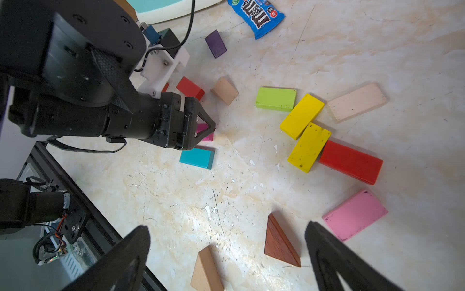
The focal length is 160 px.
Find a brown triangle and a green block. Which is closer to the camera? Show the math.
Brown triangle: at (280, 250), depth: about 19.5 cm
Green block: at (273, 98), depth: about 26.2 cm
Comparison: 19.5 < 26.2
Closer to the camera: brown triangle
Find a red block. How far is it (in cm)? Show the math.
Location: (359, 165)
Endpoints: (346, 174), (355, 150)
Span in pixels = sqrt((355 - 346)^2 + (174 - 150)^2) = 26 px
True span: about 3.1 cm
Distance = focal length * true span / span in pixels = 160 * 3.1 / 26 = 19.1 cm
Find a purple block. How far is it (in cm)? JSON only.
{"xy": [213, 39], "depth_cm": 33.1}
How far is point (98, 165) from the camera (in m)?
0.405
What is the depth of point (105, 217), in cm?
35.4
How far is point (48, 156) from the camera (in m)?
0.499
